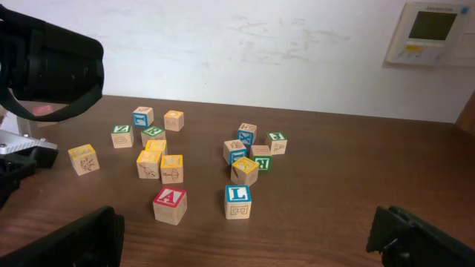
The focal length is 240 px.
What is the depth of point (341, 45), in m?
0.561
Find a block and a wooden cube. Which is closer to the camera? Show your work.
Block: pixel (171, 199), depth ≈ 28.5 cm
Wooden cube: pixel (83, 156), depth ≈ 35.1 cm
Depths: 28.5 < 35.1
Closer to the camera: block
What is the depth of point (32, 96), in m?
0.188
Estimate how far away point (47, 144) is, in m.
0.278
